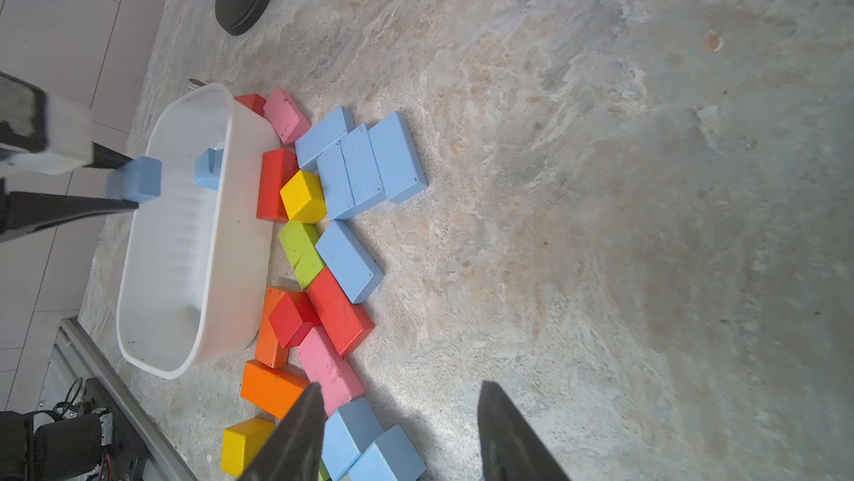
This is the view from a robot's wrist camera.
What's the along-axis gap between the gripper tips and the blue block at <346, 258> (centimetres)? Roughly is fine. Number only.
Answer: 15
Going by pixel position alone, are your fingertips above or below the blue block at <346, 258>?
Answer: Below.
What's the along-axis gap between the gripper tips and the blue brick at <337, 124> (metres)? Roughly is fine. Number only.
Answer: 0.22
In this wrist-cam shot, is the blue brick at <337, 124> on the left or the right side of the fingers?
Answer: left
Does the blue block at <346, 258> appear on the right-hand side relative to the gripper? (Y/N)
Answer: N.
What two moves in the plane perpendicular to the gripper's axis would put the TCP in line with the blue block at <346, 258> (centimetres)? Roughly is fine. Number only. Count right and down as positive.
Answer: -4, 5
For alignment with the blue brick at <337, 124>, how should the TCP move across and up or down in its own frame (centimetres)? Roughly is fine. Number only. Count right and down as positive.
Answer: -6, -3
